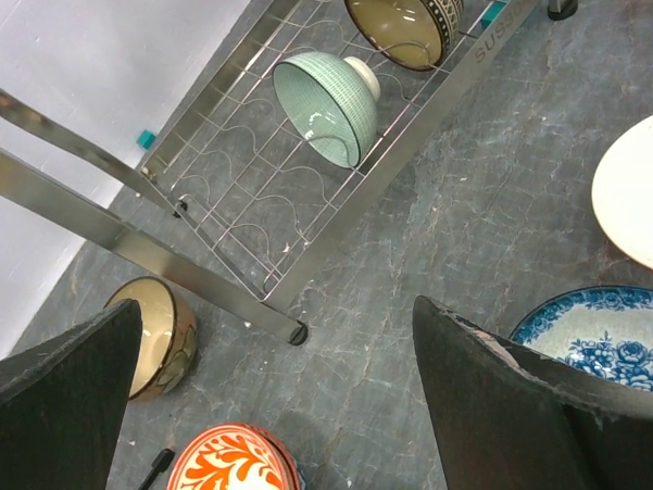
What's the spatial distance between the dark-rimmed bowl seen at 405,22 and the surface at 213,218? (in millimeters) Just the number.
300
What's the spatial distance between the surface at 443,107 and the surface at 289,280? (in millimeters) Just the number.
189
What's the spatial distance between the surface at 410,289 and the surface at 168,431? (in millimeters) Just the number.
285
